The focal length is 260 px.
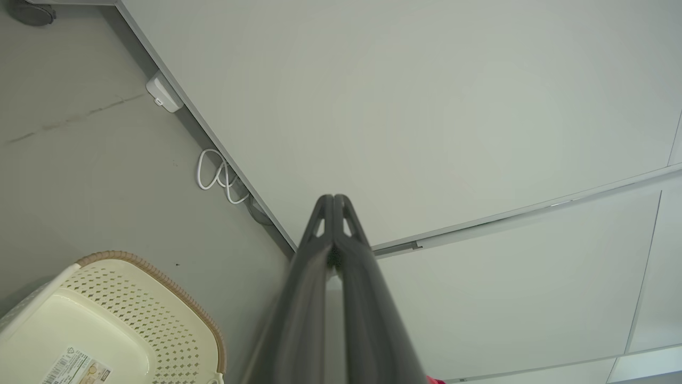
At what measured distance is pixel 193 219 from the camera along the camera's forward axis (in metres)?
0.663

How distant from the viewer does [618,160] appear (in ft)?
2.296

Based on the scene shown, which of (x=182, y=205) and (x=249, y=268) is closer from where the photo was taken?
(x=182, y=205)

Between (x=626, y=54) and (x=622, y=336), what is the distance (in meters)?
1.305

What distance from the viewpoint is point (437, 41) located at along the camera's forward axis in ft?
1.889

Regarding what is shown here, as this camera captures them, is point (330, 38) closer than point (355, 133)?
Yes

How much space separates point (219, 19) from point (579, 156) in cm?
99.1

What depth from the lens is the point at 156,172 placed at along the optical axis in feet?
1.997

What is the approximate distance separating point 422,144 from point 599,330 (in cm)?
126.3

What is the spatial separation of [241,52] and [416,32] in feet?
1.328

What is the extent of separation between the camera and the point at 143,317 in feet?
1.409

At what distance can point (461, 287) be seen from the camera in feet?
3.330

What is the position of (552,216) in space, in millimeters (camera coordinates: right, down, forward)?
(669, 101, 803)

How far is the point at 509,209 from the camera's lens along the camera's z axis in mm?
816

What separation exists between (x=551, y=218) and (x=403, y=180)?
496mm

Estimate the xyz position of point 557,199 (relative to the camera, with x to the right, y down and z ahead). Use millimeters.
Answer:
(662, 46, 779)

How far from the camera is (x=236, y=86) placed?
2.142 feet

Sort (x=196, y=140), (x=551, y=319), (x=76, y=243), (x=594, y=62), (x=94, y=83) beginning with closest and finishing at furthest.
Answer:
(x=76, y=243) < (x=94, y=83) < (x=594, y=62) < (x=196, y=140) < (x=551, y=319)

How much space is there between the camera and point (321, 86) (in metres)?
0.642

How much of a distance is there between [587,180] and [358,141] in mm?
684

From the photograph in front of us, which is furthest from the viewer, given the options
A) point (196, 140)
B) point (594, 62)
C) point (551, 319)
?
point (551, 319)

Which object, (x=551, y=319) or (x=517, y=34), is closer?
(x=517, y=34)

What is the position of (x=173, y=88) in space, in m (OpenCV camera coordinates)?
(-0.439, -0.252, 0.674)
